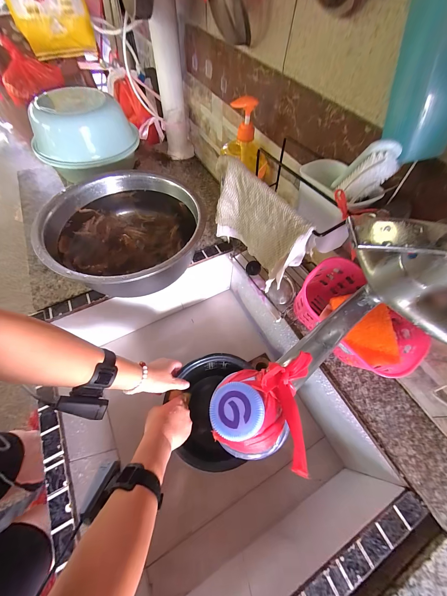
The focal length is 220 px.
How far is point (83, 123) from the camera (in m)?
0.573
